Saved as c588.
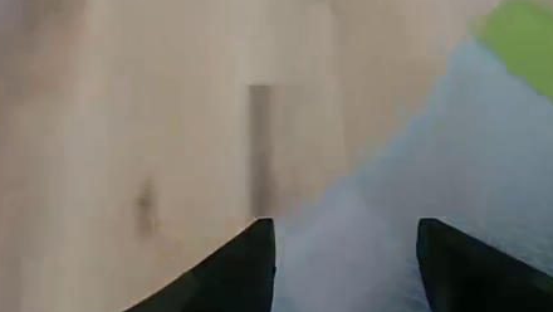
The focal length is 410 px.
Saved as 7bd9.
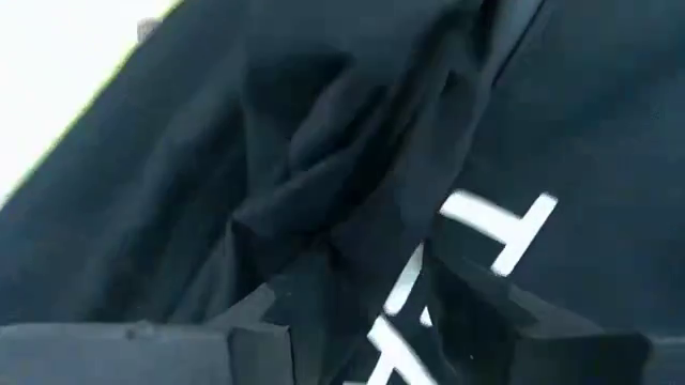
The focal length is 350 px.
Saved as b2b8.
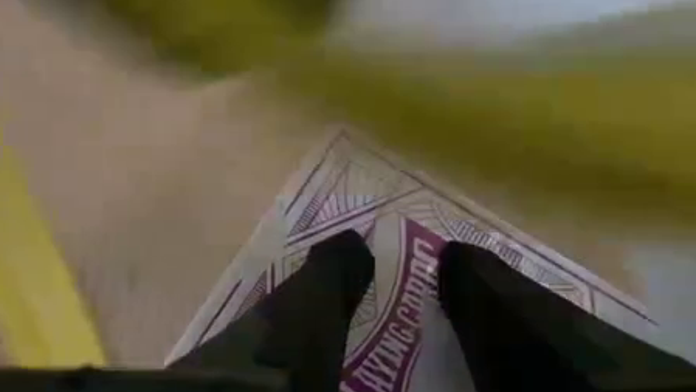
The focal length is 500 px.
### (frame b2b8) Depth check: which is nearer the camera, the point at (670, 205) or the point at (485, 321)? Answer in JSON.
{"value": "point at (485, 321)"}

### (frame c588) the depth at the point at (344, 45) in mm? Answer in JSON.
{"value_mm": 194}

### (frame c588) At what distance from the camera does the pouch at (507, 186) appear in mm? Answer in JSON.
{"value_mm": 162}

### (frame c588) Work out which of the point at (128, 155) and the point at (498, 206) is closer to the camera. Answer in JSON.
{"value": "point at (498, 206)"}

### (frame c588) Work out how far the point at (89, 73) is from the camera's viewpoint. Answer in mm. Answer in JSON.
{"value_mm": 222}

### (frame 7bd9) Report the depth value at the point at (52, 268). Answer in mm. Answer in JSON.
{"value_mm": 127}

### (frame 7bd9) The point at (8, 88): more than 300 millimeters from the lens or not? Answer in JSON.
{"value": false}

